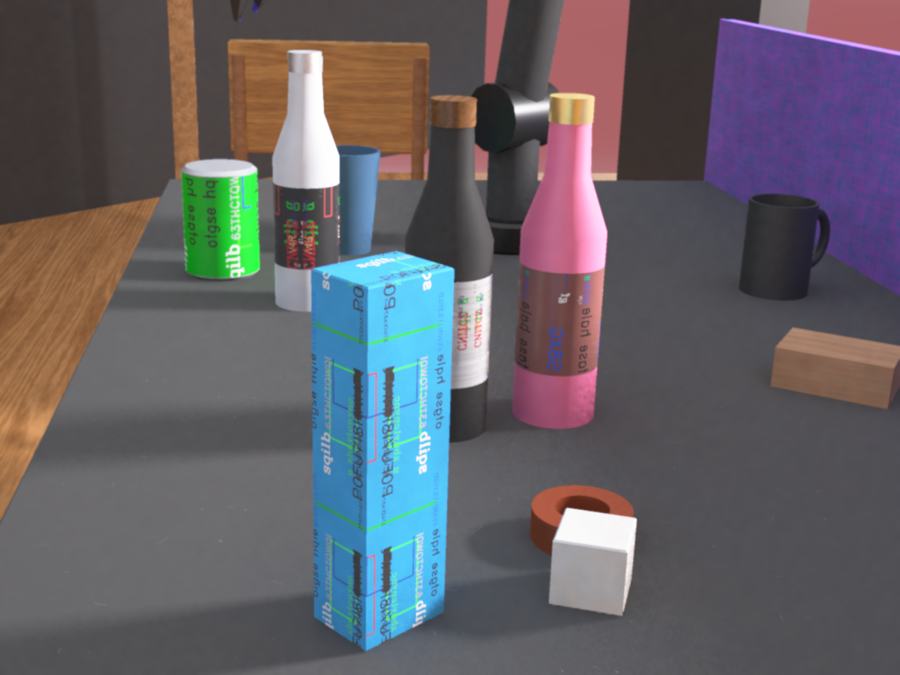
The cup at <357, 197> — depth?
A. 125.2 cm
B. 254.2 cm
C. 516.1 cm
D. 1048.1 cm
A. 125.2 cm
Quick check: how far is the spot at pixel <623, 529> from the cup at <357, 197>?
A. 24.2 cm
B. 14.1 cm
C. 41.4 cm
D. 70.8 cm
D. 70.8 cm
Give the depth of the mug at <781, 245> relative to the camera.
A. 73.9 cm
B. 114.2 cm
B. 114.2 cm
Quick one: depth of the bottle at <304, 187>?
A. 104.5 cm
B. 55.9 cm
A. 104.5 cm
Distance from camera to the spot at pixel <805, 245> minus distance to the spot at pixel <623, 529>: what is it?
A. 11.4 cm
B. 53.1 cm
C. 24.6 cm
B. 53.1 cm
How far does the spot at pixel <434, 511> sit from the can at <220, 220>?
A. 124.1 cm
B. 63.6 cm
B. 63.6 cm
